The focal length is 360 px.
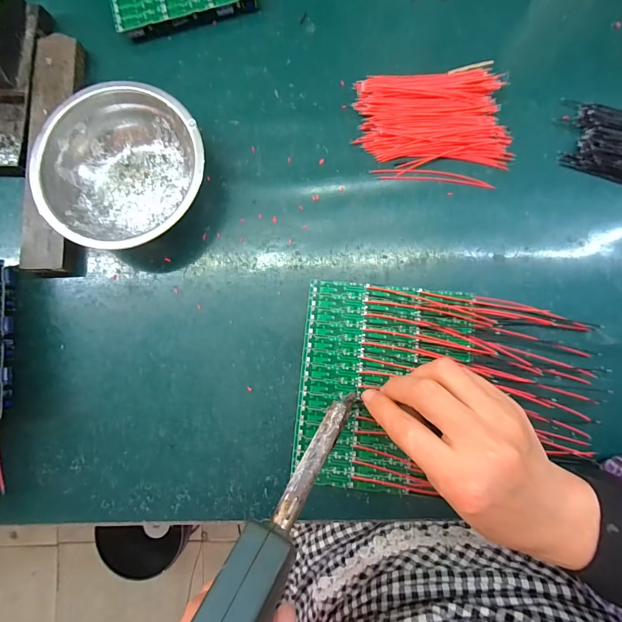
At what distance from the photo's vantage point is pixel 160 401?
28.6cm

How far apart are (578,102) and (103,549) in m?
1.062

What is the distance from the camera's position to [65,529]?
919 mm

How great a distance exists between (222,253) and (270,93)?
0.147 m

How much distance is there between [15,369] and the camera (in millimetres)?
290

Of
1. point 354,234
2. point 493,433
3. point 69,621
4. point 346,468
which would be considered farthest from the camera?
point 69,621

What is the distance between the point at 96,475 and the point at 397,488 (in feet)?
0.767

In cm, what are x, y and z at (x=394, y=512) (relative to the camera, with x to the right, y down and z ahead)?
(6.2, 15.0, 26.7)

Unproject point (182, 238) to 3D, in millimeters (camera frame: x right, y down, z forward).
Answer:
(-107, -60, 297)

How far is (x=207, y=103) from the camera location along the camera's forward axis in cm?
31.0

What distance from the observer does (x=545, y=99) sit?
29.6 cm

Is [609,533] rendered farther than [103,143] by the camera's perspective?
No

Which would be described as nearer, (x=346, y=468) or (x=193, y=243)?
(x=346, y=468)

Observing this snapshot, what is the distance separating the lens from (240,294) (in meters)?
0.292

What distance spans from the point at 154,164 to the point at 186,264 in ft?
0.301

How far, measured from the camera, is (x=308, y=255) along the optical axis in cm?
29.4

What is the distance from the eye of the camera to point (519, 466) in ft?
0.633

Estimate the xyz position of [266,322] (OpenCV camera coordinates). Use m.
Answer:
(-0.036, 0.010, 0.289)

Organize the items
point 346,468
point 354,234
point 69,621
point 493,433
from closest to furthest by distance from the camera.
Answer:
point 493,433 < point 346,468 < point 354,234 < point 69,621

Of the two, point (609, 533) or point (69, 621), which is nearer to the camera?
point (609, 533)

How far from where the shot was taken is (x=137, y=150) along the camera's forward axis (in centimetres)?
30.7

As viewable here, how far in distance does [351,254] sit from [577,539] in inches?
9.11

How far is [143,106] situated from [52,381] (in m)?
0.233
